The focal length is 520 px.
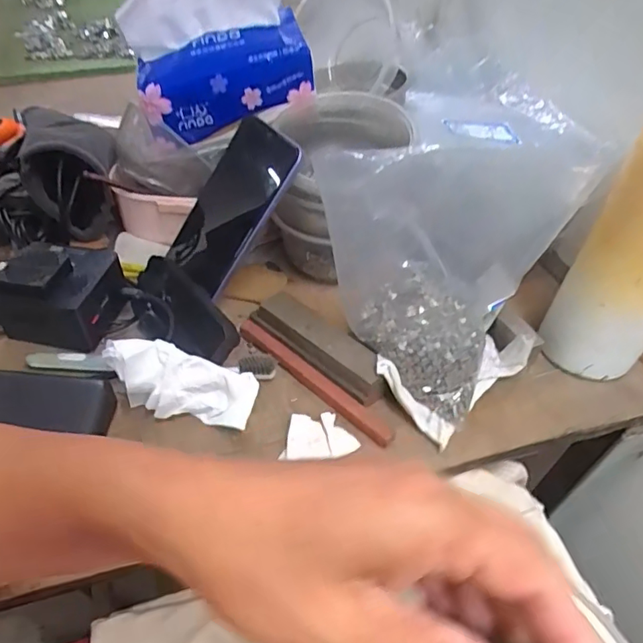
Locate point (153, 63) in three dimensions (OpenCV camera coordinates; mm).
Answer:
(-140, -211, 440)

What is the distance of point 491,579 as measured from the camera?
14.3cm

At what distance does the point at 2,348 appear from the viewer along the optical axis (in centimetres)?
39.0

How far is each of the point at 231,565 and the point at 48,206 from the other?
1.403 ft

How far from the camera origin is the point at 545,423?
37.7 cm

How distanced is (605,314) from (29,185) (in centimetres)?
46.5

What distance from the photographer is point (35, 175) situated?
434 millimetres

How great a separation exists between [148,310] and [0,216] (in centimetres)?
17.5

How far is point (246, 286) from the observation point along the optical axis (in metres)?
0.463

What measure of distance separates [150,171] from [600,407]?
1.315ft

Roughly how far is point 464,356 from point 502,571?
224 mm

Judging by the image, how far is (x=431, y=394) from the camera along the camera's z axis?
0.366 meters

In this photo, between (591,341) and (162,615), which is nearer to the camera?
(162,615)

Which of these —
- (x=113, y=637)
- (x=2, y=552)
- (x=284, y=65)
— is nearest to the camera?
(x=2, y=552)

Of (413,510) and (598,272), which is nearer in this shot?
(413,510)

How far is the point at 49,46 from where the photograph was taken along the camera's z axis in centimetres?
84.3

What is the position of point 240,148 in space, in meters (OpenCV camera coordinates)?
(-0.064, -0.133, 0.414)

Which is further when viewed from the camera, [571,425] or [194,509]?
[571,425]

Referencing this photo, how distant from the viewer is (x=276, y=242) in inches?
20.15

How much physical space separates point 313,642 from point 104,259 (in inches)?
13.58

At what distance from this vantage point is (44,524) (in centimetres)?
15.9

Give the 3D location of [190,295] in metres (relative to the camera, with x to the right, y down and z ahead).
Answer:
(-0.111, -0.021, 0.434)

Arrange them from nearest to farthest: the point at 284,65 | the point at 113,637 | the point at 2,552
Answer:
1. the point at 2,552
2. the point at 113,637
3. the point at 284,65
